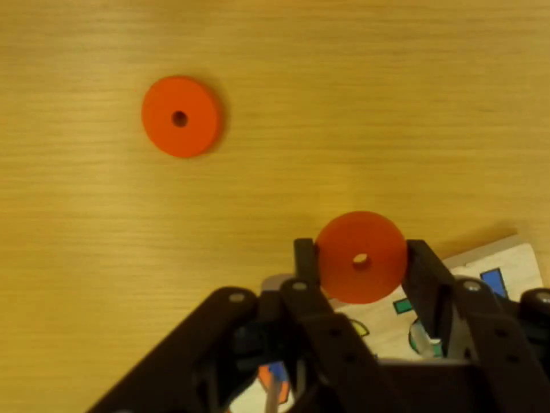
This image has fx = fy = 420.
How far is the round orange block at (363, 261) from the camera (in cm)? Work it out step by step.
Real size ≈ 3.6 cm
Edge pixels: (357, 211), (368, 303)
Size in pixels = √((368 − 357)² + (303 − 211)²) = 93 px
Distance = focal length × real size ÷ size in pixels = 420 × 3.6 ÷ 93 = 16.3 cm
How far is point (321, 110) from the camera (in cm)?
19.6
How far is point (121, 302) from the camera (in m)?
0.24
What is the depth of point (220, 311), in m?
0.11
